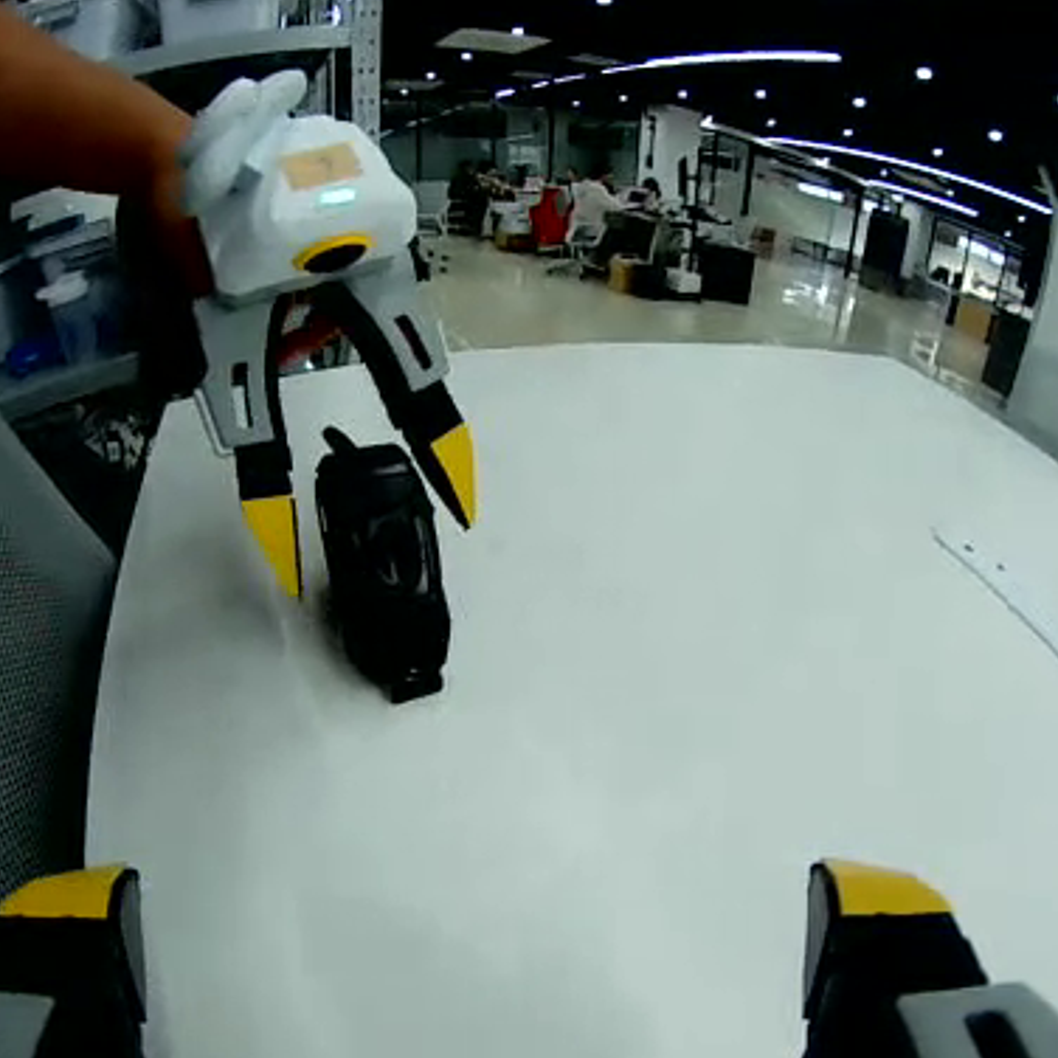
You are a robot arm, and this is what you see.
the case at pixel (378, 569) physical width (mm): 47
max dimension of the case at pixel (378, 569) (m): 0.110
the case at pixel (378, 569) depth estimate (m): 0.231
